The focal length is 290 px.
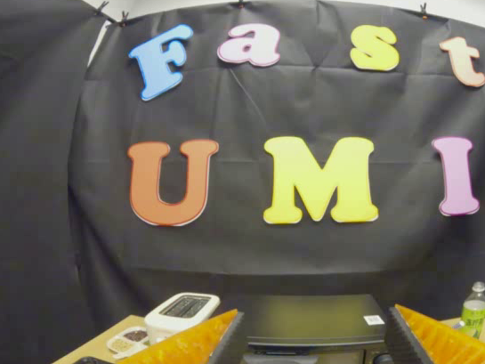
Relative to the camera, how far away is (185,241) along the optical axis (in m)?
0.891

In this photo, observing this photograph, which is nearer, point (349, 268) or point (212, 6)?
point (349, 268)

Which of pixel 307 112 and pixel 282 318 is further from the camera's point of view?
pixel 307 112

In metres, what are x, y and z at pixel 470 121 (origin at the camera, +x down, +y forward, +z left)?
(-0.292, 0.835, -0.834)

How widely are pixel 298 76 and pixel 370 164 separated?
0.467m

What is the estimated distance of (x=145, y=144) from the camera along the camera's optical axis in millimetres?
1005

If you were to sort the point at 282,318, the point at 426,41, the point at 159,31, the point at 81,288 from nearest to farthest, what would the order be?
the point at 282,318 < the point at 81,288 < the point at 426,41 < the point at 159,31

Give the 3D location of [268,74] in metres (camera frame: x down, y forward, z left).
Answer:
(-0.463, 1.028, -0.076)

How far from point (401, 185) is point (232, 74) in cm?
76.7

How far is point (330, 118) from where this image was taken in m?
0.959

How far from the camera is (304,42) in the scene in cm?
106.0

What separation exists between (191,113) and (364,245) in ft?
2.548

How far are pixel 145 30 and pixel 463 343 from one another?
1.590 m

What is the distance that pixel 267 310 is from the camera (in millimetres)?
501

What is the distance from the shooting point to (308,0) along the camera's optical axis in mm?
1137

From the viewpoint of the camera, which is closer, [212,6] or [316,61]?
[316,61]

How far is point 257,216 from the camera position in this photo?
0.882 metres

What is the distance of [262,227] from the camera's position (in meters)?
0.868

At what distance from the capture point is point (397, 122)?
3.001 ft

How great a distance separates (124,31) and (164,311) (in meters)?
1.451

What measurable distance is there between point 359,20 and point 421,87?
1.622 feet

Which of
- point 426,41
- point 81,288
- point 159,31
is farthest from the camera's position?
point 159,31

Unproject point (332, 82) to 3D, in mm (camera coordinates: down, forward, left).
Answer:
(-432, 992, -311)
